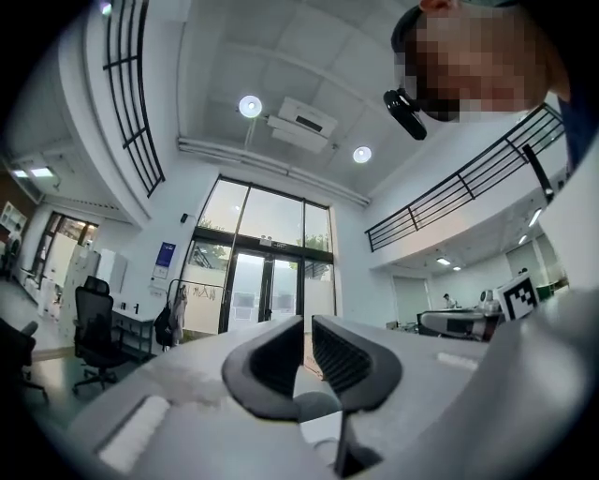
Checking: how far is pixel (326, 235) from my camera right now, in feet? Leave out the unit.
13.2
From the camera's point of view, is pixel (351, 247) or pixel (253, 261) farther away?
pixel (351, 247)
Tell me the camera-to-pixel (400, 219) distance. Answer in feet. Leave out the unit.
11.0
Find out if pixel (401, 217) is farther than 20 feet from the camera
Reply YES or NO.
NO
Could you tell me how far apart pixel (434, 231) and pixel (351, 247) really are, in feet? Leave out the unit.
6.9
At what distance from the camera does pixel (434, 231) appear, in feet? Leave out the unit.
7.8
